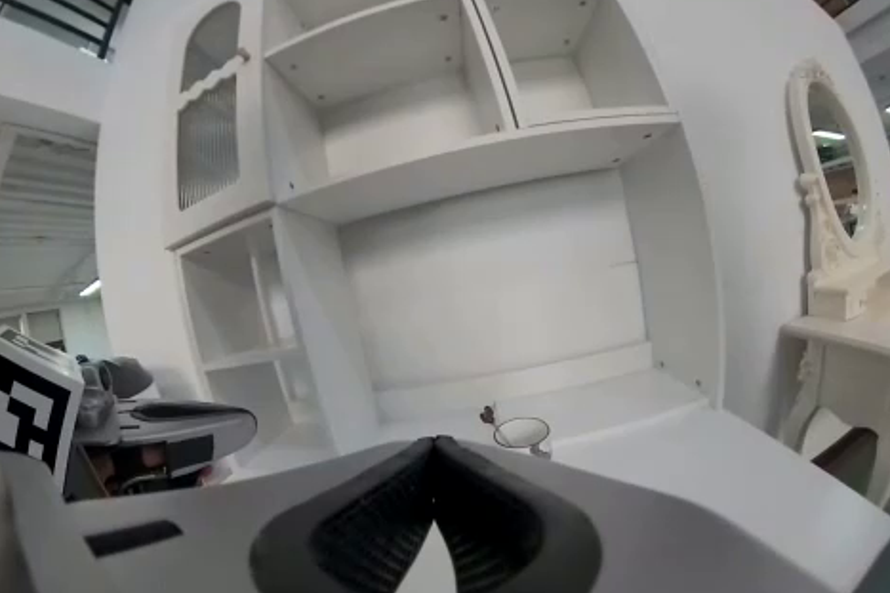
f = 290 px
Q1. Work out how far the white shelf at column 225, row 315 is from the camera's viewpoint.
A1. Its depth is about 56.7 cm.

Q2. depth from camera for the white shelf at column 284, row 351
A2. It's roughly 45.6 cm from the lens.

